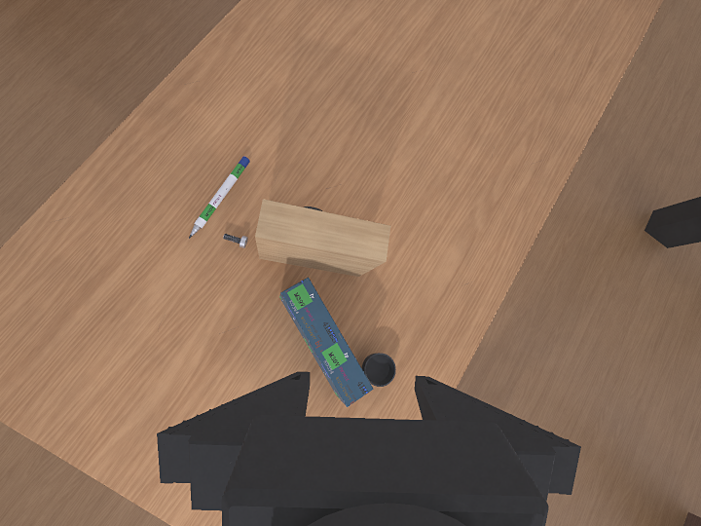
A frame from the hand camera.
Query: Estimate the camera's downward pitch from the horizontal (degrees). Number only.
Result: 75
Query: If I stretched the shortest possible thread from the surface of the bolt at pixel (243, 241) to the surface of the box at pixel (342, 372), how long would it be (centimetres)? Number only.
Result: 7.5
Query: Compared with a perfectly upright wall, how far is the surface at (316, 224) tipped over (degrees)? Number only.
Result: 90
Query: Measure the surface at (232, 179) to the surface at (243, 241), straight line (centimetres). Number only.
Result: 8.2
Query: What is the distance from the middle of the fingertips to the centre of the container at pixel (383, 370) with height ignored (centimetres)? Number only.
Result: 10.4
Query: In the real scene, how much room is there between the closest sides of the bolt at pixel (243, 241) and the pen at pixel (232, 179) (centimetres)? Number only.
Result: 2.7
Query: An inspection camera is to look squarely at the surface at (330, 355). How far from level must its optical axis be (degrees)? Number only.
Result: 90
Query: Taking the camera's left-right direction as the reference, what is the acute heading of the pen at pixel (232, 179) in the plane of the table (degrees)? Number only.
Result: 60
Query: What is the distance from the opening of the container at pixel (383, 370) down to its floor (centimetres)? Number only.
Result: 1.8
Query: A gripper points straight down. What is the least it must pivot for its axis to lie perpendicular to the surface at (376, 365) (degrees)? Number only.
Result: 0
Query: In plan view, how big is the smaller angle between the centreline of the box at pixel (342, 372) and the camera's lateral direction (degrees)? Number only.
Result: 59
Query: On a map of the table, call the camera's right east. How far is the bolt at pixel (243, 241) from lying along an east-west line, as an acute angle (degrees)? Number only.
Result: 15
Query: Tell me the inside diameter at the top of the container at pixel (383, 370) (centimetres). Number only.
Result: 3.7
